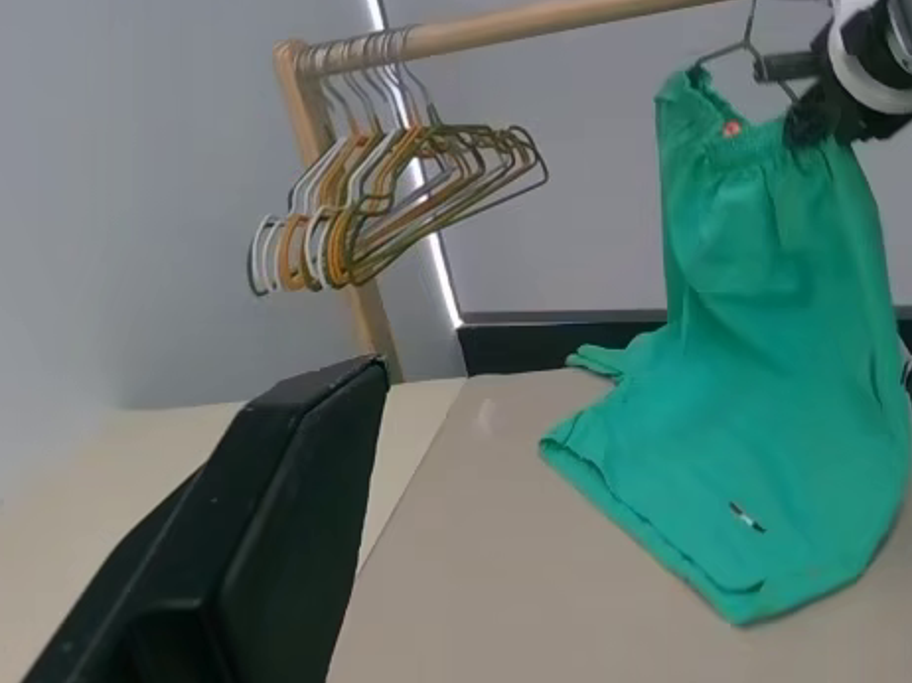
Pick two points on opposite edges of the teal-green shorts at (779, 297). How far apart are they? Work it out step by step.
Real size ≈ 27.0 cm
Opposite edges: (685, 581), (832, 139)
Apparent size = √((832 − 685)² + (581 − 139)²) = 466 px
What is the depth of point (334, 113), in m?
0.719
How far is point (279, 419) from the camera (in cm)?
7.5
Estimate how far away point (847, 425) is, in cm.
50.2
